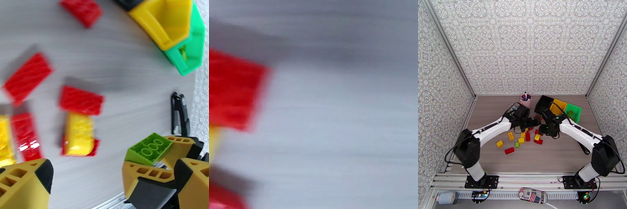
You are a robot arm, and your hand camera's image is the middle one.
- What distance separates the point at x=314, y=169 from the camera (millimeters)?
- approximately 178 millimeters
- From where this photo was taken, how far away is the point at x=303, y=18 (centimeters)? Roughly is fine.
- approximately 16 centimeters
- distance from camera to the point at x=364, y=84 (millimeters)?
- approximately 171 millimeters
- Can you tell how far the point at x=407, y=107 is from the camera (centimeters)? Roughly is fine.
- approximately 17 centimeters
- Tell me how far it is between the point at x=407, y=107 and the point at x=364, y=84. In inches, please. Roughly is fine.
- approximately 1 inch
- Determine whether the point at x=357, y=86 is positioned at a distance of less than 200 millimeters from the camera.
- yes
